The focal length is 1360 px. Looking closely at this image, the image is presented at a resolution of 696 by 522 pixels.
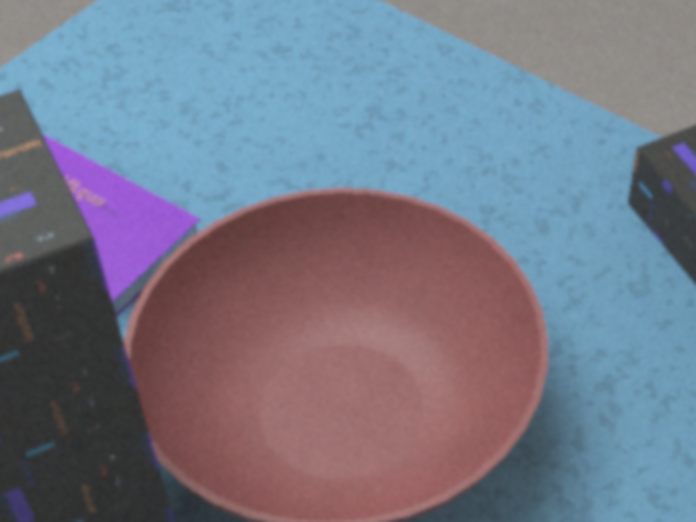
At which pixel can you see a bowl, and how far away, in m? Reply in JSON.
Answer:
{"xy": [337, 360], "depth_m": 0.609}

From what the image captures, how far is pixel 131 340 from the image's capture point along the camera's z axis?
56.1 cm

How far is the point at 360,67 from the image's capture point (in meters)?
0.744

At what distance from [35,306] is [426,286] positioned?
0.242 metres

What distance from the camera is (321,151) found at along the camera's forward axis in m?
0.702

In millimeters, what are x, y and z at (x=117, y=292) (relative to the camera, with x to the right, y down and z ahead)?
(-105, 14, 631)

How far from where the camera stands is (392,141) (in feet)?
2.313

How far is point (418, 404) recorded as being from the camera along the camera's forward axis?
1.941 ft

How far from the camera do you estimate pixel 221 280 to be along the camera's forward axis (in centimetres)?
60.8

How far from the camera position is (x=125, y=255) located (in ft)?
2.117

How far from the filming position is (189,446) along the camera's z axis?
22.07 inches

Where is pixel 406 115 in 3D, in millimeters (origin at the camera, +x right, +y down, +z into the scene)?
(31, -77, 717)
